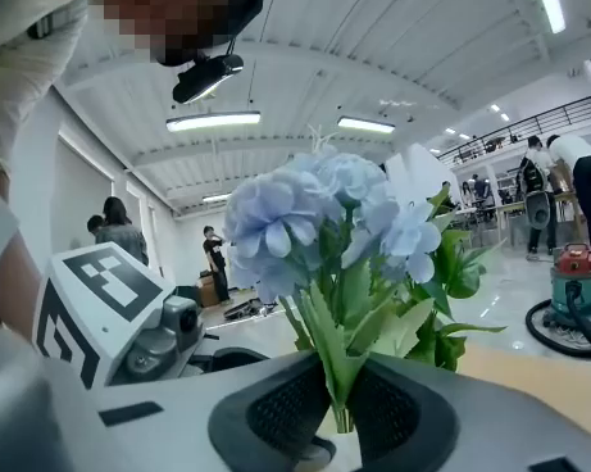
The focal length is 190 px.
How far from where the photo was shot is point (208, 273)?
4.435m

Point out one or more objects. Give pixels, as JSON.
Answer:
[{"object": "flowers", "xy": [314, 219]}]

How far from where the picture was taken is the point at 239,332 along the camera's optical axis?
7.194ft

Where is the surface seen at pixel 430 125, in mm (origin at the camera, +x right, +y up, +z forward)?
(2798, 2545, 3340)

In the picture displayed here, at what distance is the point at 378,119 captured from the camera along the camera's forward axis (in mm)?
3328

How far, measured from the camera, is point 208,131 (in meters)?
2.972

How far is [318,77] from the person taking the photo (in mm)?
2226

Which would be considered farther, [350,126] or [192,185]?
[192,185]

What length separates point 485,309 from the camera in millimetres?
965

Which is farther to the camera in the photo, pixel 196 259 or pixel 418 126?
pixel 196 259

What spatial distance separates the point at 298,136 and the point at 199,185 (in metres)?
2.792

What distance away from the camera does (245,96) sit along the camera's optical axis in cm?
240.1

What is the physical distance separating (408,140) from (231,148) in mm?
3916

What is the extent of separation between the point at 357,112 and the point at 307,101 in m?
0.987

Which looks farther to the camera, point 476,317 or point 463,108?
point 463,108

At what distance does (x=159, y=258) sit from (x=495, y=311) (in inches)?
229.15

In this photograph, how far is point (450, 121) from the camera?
2.964 m

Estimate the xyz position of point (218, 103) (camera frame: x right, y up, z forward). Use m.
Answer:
(-1.092, 1.780, 2.392)
